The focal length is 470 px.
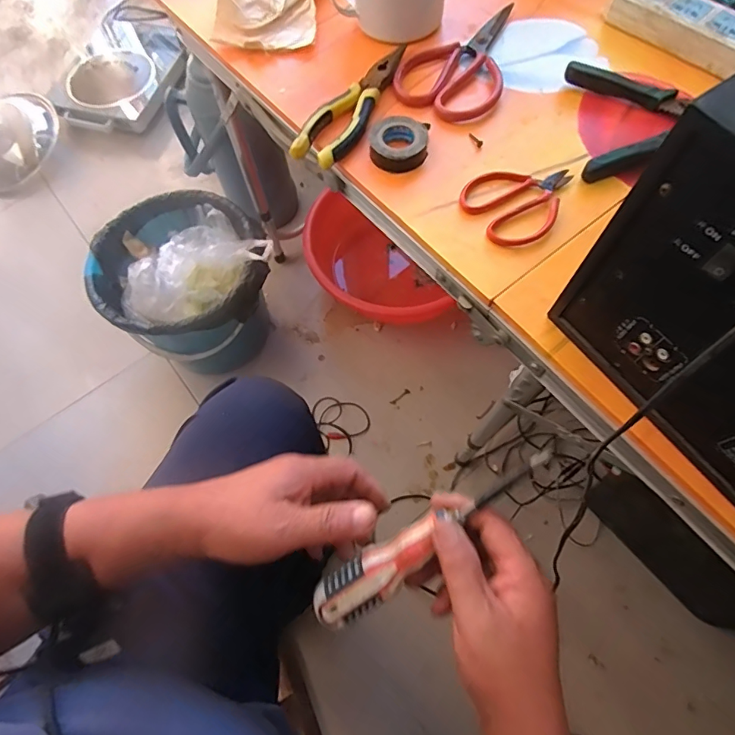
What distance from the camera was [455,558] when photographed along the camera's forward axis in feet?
0.96

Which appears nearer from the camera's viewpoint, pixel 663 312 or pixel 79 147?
pixel 663 312

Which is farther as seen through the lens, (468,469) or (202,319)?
(468,469)

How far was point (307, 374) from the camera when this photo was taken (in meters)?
0.95

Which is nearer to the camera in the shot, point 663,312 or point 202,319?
point 663,312

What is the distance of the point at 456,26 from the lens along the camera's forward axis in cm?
54.5

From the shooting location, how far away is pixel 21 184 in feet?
3.86

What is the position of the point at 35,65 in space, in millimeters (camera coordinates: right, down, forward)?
(-941, -856, 1339)

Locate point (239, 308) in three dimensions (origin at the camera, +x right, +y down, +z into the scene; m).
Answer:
(-0.210, -0.097, 0.778)

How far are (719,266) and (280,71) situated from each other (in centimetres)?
47.3

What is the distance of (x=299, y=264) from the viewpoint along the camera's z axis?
1.09 m

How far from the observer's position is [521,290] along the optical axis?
0.39m

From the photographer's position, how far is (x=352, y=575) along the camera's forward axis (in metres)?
0.32

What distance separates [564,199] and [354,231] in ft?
2.14

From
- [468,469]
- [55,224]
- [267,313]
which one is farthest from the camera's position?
[55,224]

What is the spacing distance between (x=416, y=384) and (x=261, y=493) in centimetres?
64.9

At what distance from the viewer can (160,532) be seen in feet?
0.98

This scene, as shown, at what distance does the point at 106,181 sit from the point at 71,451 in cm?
69.0

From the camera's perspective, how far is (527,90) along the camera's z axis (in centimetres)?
48.1

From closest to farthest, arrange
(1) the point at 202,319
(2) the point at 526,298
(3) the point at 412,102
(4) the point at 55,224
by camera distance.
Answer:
(2) the point at 526,298 < (3) the point at 412,102 < (1) the point at 202,319 < (4) the point at 55,224

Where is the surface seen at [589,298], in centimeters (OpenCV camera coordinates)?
(15.4, -4.8, 33.0)

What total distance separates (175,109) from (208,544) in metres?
0.85

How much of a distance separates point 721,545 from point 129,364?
3.281 ft
